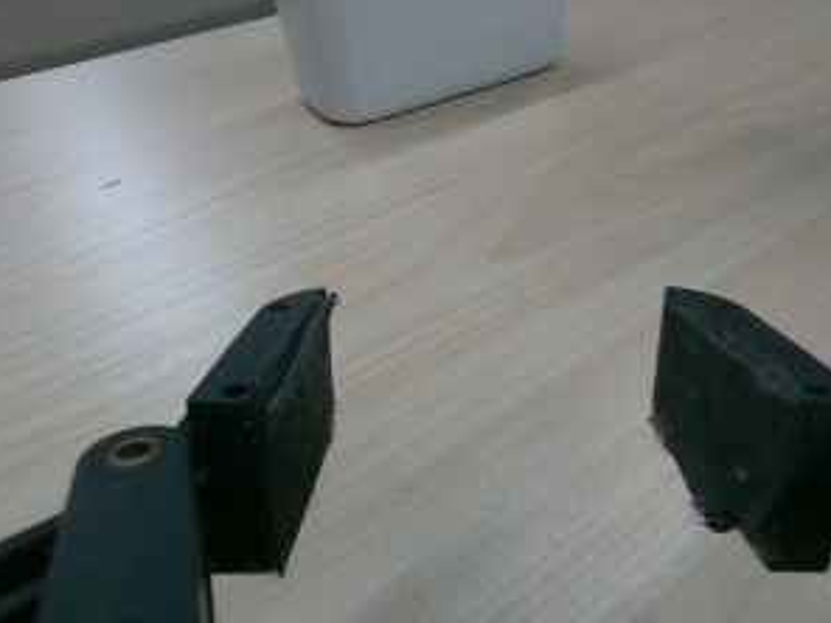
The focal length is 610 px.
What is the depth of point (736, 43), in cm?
35.7
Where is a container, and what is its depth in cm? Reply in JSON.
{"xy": [414, 26], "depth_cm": 27.8}
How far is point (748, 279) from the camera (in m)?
0.19
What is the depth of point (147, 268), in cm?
21.5
